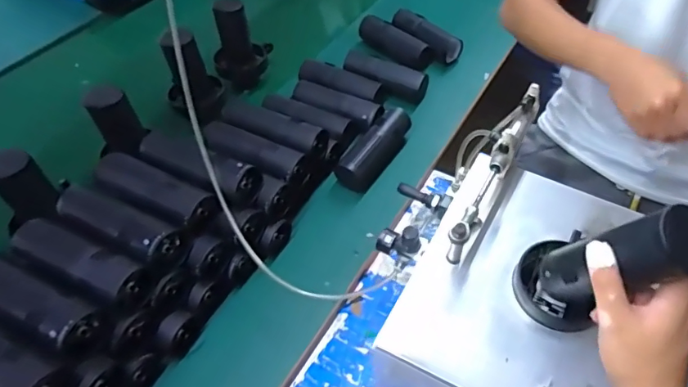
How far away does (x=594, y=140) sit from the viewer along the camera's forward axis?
0.761 metres

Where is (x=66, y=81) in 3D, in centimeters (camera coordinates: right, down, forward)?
(-56.3, -23.1, 106.2)

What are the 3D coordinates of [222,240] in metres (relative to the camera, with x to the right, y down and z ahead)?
(-0.153, 0.061, 0.644)

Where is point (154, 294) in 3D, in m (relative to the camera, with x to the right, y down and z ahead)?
(-0.216, 0.118, 0.588)

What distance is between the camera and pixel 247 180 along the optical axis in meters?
0.656

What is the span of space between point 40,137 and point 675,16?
1.193 metres

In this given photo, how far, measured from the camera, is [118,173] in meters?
0.643

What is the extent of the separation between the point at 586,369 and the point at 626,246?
0.145 meters

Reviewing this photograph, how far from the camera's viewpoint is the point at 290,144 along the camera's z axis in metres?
0.797

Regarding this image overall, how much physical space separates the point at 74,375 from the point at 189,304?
14.4 cm

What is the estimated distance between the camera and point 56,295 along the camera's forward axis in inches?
20.94

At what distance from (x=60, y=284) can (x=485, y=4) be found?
42.26 inches

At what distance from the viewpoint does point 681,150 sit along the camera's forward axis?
0.700 meters

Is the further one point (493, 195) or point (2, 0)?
point (2, 0)

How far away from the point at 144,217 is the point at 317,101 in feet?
1.253

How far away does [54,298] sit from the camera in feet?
1.741

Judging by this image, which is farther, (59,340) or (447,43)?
(447,43)

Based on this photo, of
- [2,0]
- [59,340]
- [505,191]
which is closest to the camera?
[59,340]

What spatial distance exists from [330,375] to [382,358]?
71 mm

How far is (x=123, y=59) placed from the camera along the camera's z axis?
1.103 meters

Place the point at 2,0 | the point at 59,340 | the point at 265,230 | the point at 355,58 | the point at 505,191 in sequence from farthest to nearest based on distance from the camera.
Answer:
the point at 2,0, the point at 355,58, the point at 265,230, the point at 505,191, the point at 59,340

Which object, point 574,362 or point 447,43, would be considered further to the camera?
point 447,43

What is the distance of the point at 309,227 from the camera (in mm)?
752
